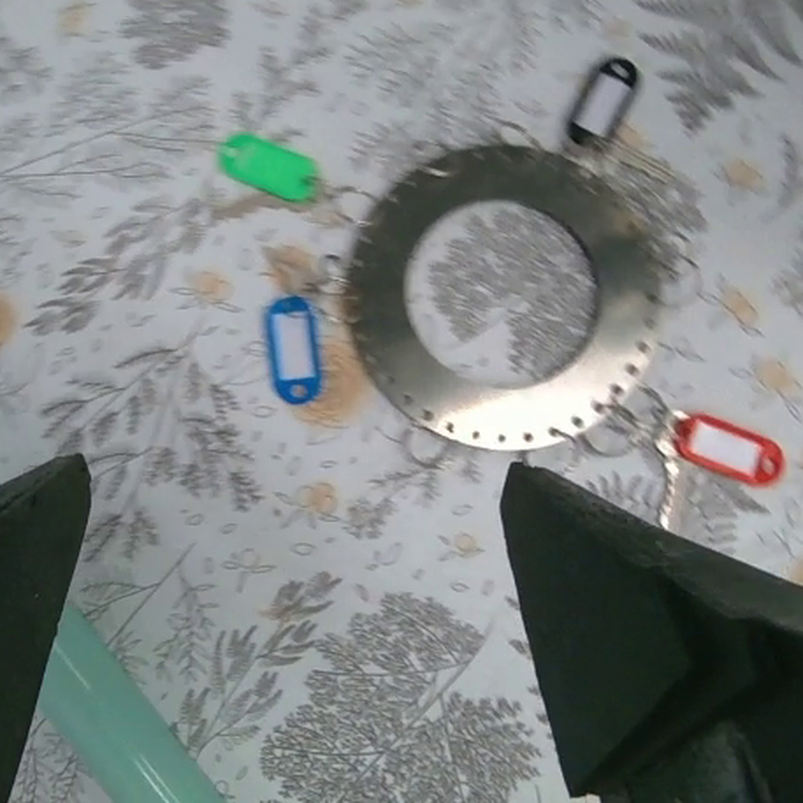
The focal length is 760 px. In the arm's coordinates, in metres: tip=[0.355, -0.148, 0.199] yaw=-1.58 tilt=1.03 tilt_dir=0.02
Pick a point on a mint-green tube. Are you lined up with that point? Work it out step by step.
Mint-green tube: pixel (97, 710)
Going straight down, the gripper lands at: (312, 496)
Gap right in the picture ≈ -0.090 m
Gap up in the picture ≈ -0.091 m
Picture right, in the arm's axes = (cos(yaw), sin(yaw)) = (cos(-1.58), sin(-1.58)) = (-0.009, -1.000)
Picture up, in the arm's axes = (-sin(yaw), cos(yaw)) = (1.000, -0.009)
Move = gap right × picture right + gap up × picture up = -0.090 × (-0.009, -1.000) + (-0.091) × (1.000, -0.009) = (-0.090, 0.091) m
Target = tip + move = (0.355, -0.148) + (-0.090, 0.091) = (0.265, -0.057) m
Length of the move = √((-0.090)² + 0.091²) = 0.128 m
Lined up (within 0.02 m)? 0.128 ≥ 0.02, so no
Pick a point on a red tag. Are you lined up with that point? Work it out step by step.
Red tag: pixel (717, 447)
Going straight down, the gripper lands at: (312, 496)
Gap right in the picture ≈ 0.178 m
Gap up in the picture ≈ 0.022 m
Picture right, in the arm's axes = (cos(yaw), sin(yaw)) = (cos(-1.58), sin(-1.58)) = (-0.009, -1.000)
Picture up, in the arm's axes = (-sin(yaw), cos(yaw)) = (1.000, -0.009)
Move = gap right × picture right + gap up × picture up = 0.178 × (-0.009, -1.000) + 0.022 × (1.000, -0.009) = (0.020, -0.178) m
Target = tip + move = (0.355, -0.148) + (0.020, -0.178) = (0.375, -0.326) m
Length of the move = √(0.020² + (-0.178)²) = 0.179 m
Lined up (within 0.02 m)? 0.179 ≥ 0.02, so no
